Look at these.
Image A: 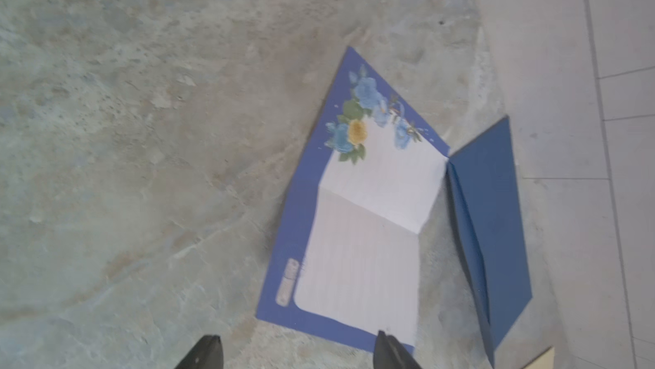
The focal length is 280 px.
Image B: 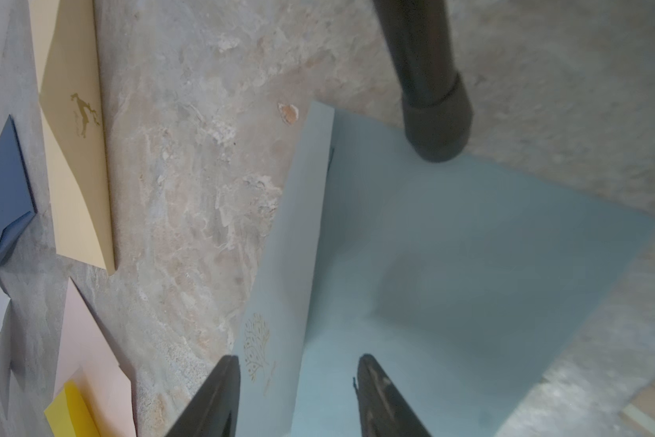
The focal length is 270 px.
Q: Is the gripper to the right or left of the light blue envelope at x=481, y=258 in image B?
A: left
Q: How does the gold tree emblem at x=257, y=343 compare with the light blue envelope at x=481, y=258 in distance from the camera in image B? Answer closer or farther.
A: farther
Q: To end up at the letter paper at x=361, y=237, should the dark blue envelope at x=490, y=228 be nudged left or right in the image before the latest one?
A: left
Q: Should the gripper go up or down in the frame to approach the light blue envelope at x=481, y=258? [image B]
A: up
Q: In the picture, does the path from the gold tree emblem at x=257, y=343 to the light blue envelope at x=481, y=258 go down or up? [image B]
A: up
